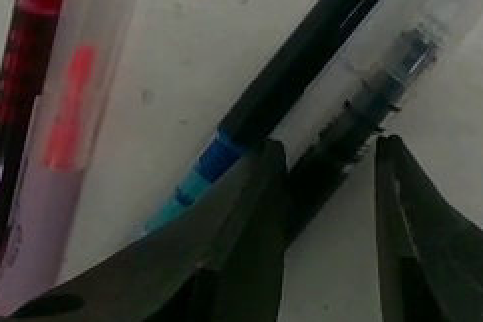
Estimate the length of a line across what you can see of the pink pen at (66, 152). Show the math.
Physical size ≈ 1.3 cm
Opposite edges: (28, 142), (89, 158)
Apparent size = √((89 − 28)² + (158 − 142)²) = 63 px
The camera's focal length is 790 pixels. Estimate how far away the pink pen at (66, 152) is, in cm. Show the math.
Distance = focal length × physical size / apparent size = 790 × 1.3 / 63 = 16.3 cm
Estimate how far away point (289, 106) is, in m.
0.15
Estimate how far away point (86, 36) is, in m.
0.16
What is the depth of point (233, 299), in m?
0.10
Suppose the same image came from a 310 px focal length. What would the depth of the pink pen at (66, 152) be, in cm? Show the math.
Distance = focal length × physical size / apparent size = 310 × 1.3 / 63 = 6.4 cm
